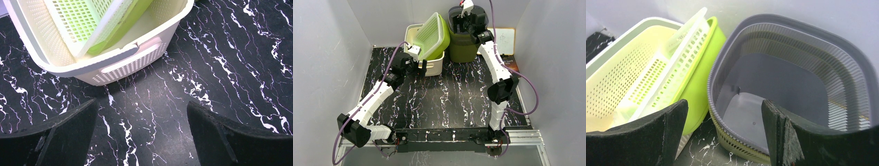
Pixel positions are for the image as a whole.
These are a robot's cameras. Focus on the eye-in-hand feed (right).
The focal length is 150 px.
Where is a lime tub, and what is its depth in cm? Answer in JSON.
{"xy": [700, 83], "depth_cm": 25.7}
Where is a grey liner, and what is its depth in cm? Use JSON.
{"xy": [793, 69], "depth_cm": 37.6}
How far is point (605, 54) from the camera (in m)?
0.370
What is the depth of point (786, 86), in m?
0.427
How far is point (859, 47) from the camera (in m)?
0.290
